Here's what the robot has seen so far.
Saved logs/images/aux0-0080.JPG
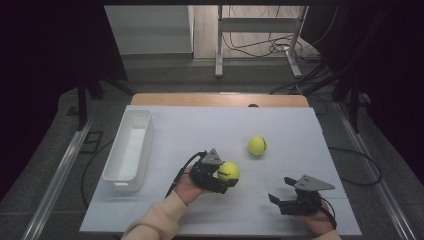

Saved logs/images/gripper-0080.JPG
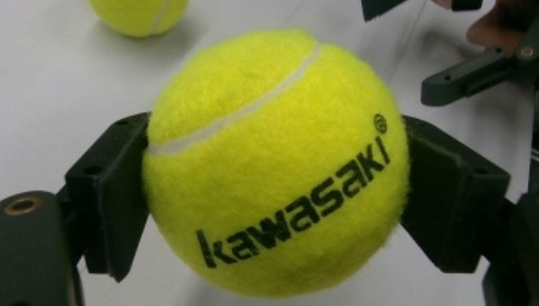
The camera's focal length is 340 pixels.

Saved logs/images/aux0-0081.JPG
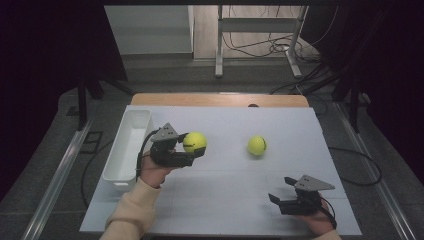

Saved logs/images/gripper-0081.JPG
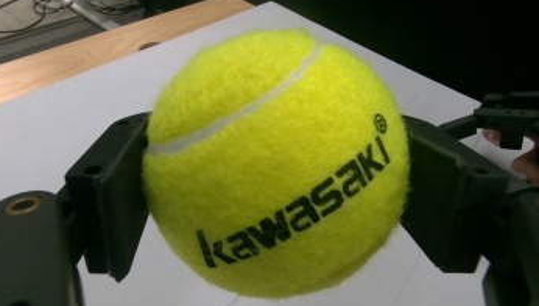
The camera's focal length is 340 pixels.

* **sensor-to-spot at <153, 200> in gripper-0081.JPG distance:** 70 mm
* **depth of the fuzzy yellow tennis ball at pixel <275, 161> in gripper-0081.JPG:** 55 mm
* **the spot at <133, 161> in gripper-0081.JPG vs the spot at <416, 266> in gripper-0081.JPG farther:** the spot at <416, 266> in gripper-0081.JPG
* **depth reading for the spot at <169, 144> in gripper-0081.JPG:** 64 mm
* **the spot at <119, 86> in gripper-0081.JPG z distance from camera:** 375 mm
